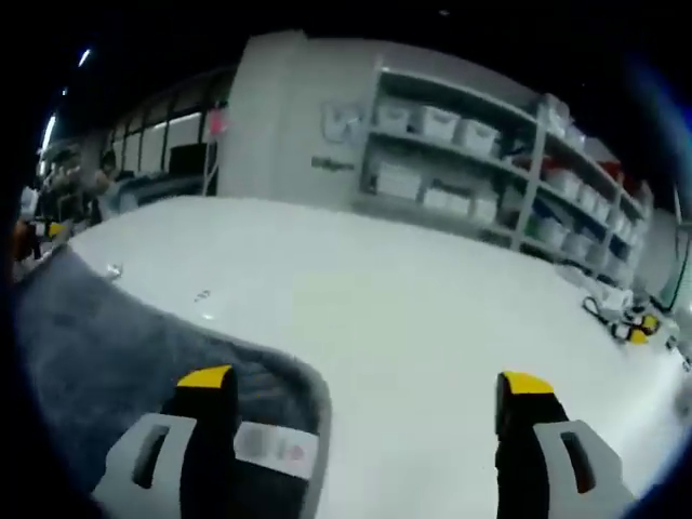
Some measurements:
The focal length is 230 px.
If I'm looking through this camera, how far away is the point at (x=557, y=269)? 0.64 meters
Is the point at (x=354, y=202) at less than 0.94 meters from the camera? Nope
Tell me the distance between the camera and the point at (x=261, y=183). 2.22 meters
what's the gap in depth from the point at (x=401, y=384) to the point at (x=307, y=137) 1.91 meters
Estimate depth: the point at (x=256, y=189). 2.24 meters
Can you tell how far the point at (x=343, y=131) is from the camera? 2.05 meters
Calculate the distance from the point at (x=401, y=384) to the point at (x=256, y=189). 2.58 meters
